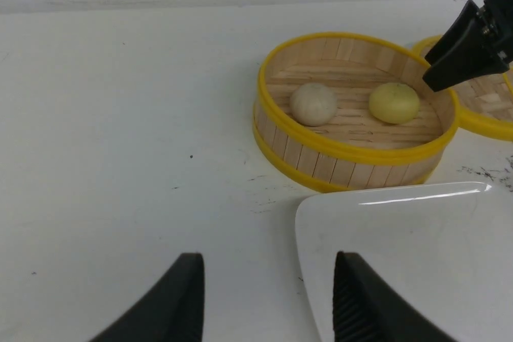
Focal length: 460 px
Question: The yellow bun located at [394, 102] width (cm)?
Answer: About 5.5 centimeters.

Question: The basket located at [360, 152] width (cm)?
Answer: About 22.2 centimeters.

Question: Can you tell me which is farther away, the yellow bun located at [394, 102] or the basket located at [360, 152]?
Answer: The yellow bun.

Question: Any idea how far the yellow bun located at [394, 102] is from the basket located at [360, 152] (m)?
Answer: About 0.110 meters.

